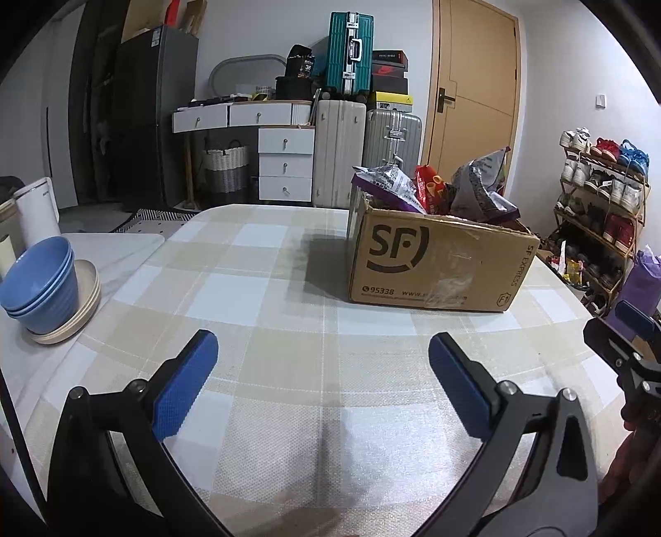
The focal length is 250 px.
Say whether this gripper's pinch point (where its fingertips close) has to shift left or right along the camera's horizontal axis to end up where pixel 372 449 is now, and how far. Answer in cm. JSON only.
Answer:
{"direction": "right", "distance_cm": 2.7}

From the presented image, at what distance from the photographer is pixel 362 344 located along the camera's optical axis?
0.193 meters

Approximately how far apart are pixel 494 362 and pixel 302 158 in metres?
1.613

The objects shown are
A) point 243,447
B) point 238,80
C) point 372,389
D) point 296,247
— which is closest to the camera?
point 243,447

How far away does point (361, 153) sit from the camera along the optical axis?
4.978ft

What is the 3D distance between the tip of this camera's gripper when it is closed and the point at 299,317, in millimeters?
90

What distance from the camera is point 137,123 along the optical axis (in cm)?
138.8

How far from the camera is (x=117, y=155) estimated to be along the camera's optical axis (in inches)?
60.30

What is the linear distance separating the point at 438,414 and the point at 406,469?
4.5cm

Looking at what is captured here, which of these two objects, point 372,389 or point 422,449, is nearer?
point 422,449

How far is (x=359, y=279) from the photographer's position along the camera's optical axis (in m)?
0.220

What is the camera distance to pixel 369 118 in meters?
1.439

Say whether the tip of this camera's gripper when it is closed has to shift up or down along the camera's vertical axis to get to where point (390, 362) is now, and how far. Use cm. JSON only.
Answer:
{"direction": "down", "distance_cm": 4.0}

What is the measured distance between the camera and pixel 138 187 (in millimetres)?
1653

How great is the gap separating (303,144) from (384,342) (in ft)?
5.152

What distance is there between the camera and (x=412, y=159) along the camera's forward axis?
1501mm

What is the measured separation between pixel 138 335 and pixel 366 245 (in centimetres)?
21.5

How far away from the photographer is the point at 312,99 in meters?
1.439

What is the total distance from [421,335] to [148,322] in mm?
246

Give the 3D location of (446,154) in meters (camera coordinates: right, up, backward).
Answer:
(1.278, 1.140, -2.285)

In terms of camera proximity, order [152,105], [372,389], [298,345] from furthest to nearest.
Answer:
1. [152,105]
2. [298,345]
3. [372,389]

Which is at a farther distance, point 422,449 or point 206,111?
point 206,111

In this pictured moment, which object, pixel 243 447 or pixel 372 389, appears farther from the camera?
pixel 372 389

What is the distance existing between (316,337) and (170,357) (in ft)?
0.393

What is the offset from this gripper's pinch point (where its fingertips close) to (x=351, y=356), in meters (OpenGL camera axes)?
(0.020, -0.035, -0.051)

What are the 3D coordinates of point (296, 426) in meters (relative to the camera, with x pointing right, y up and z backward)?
(-0.017, -0.097, -0.129)

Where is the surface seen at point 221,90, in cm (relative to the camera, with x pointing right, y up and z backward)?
(-89.7, 149.5, -170.9)
